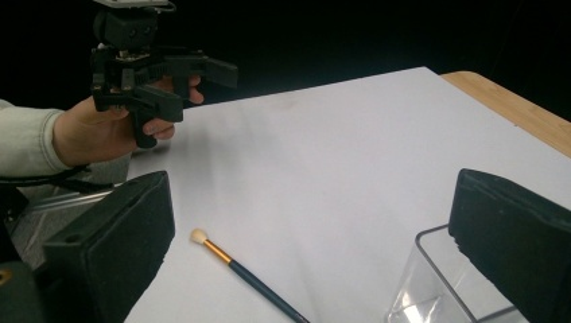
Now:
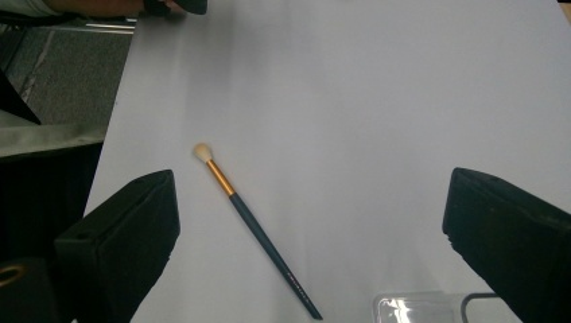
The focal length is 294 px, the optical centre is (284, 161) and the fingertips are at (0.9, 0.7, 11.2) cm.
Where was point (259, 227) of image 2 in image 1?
[259, 281]
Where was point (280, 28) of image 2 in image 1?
[244, 137]
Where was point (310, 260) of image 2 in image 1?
[315, 300]
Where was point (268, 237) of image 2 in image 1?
[270, 289]
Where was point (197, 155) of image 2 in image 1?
[193, 239]
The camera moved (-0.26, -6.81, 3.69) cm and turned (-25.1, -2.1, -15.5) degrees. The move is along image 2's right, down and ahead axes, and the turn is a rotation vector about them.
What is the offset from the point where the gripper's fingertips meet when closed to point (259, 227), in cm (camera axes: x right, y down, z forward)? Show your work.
In image 1: (259, 281)
Lens distortion: small
Without the rotation = (259, 281) rotated by (25.1, 2.1, 15.5) degrees = (259, 139)
Disparity in y = 139 - 227 = -88 px
Pixels from centre = 139 - 161 = -22 px
Depth = (focal length * move down - pixels from centre * move ahead) / disparity = (294 * (-6.81) - (-22) * 3.69) / (-88) = (-2002.14 - (-81.18)) / (-88) = -1920.96 / (-88) = 21.8 cm
Right of the camera = (x - centre x) * depth / focal length = (259 - 284) * 21.8 / 294 = -1.9 cm
Down from the camera = (y - centre y) * depth / focal length = (227 - 161) * 21.8 / 294 = 4.9 cm
From the fingertips = (right, down, depth) - fingertips = (-1.9, 4.9, 21.8) - (0.9, 0.7, 11.2) = (-2.8, 4.2, 10.6) cm
Between the fingers? no
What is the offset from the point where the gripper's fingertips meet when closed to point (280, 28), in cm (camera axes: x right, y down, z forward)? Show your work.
In image 1: (244, 137)
Lens distortion: small
Without the rotation = (244, 137) rotated by (25.1, 2.1, 15.5) degrees = (278, -16)
Disparity in y = -16 - 28 = -44 px
Pixels from centre = -16 - 161 = -177 px
Depth = (focal length * move down - pixels from centre * move ahead) / disparity = (294 * (-6.81) - (-177) * 3.69) / (-44) = (-2002.14 - (-653.13)) / (-44) = -1349.01 / (-44) = 30.7 cm
Right of the camera = (x - centre x) * depth / focal length = (280 - 284) * 30.7 / 294 = -0.4 cm
Down from the camera = (y - centre y) * depth / focal length = (28 - 161) * 30.7 / 294 = -13.9 cm
From the fingertips = (right, down, depth) - fingertips = (-0.4, -13.9, 30.7) - (0.9, 0.7, 11.2) = (-1.3, -14.6, 19.5) cm
Between the fingers? no
